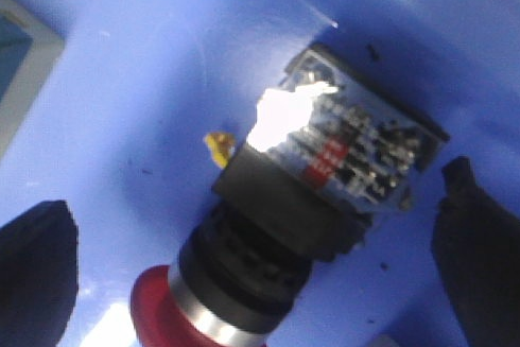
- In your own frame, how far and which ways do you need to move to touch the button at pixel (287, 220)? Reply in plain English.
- The end effector reaches the button at pixel (287, 220) with its fingertips after moving 0.7 cm to the right, 1.6 cm up and 0.8 cm back.
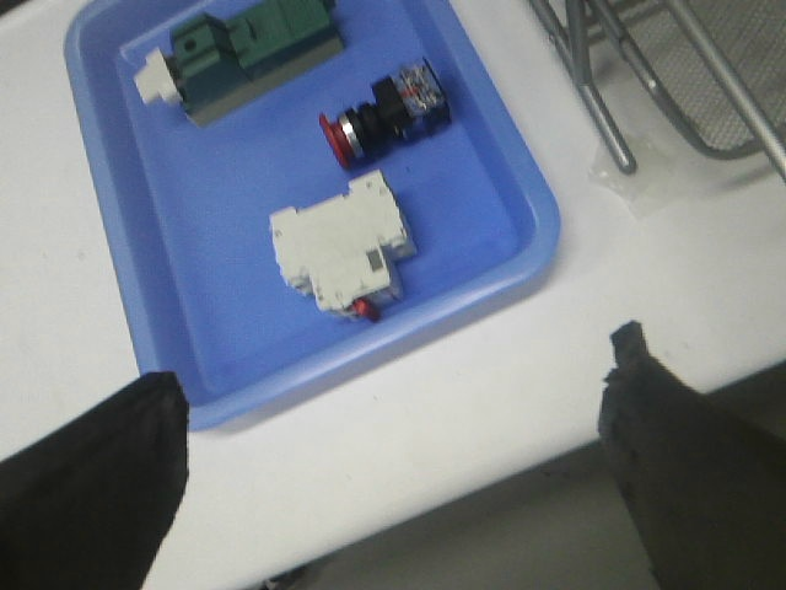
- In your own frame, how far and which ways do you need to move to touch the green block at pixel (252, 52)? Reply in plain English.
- The end effector reaches the green block at pixel (252, 52) with its fingertips after moving 8.4 cm to the left, 6.6 cm up and 31.1 cm forward.
